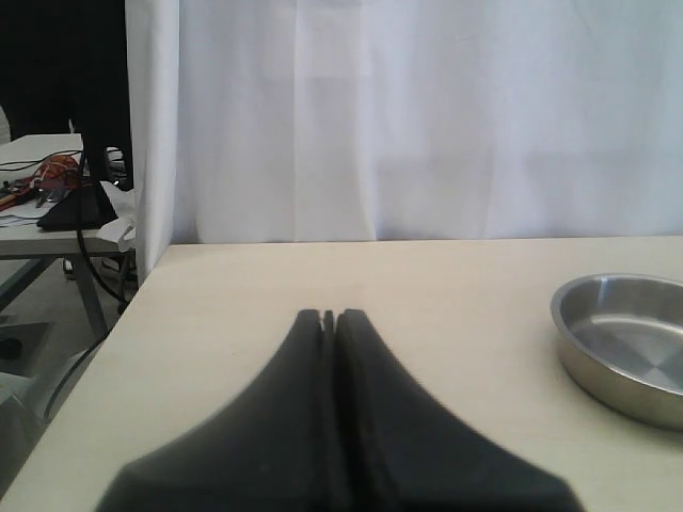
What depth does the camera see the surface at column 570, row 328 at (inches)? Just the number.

18.5

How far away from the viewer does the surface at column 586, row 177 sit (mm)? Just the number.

671

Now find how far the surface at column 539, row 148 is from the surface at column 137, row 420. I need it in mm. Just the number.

538

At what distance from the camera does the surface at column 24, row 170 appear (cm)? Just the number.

109.9

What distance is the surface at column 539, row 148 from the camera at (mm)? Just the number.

659

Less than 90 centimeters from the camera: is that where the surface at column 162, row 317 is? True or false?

true

